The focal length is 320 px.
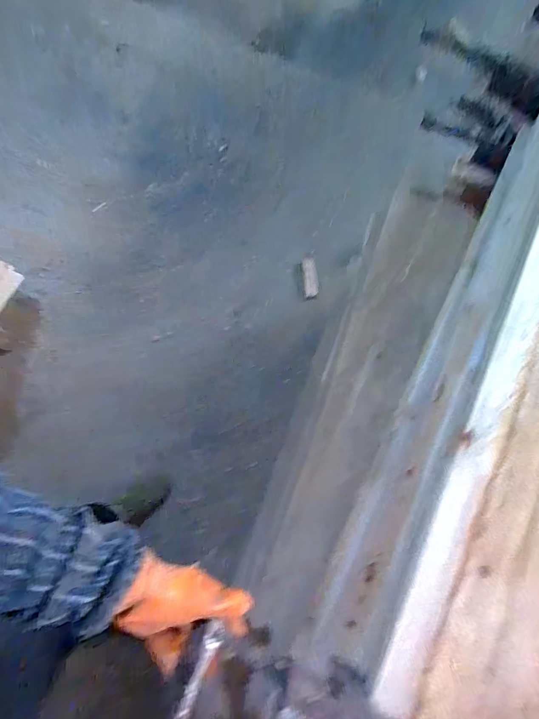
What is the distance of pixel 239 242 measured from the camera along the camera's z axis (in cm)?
124.2

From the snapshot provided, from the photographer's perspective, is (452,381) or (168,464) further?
(168,464)

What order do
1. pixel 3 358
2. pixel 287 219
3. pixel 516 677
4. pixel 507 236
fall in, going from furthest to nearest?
pixel 287 219
pixel 3 358
pixel 507 236
pixel 516 677

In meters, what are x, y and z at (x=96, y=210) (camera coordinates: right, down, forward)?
(-0.672, -0.578, 1.250)

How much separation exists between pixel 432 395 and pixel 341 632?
1.102ft

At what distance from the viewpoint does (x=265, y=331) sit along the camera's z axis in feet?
3.865

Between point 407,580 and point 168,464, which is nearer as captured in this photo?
point 407,580

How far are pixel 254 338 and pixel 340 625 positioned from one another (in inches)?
34.64

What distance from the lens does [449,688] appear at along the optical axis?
1.116 feet

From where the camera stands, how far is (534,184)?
1.716ft

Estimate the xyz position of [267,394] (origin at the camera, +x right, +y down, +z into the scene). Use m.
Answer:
(-0.008, 0.119, 1.100)

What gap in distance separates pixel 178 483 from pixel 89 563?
76.7 centimetres

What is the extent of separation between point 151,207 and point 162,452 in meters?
0.936

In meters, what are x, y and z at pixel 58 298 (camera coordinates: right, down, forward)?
(-0.744, -0.216, 1.135)

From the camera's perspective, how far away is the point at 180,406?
1.114m

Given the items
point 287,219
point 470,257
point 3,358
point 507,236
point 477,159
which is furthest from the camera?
point 287,219

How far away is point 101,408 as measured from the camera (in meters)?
1.083

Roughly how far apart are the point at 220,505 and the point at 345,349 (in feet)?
2.005

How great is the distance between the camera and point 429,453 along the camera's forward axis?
1.455 ft

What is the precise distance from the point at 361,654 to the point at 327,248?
1136 millimetres

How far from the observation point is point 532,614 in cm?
36.0

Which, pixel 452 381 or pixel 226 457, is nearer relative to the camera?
pixel 452 381

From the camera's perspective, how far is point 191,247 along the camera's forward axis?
1.229 m
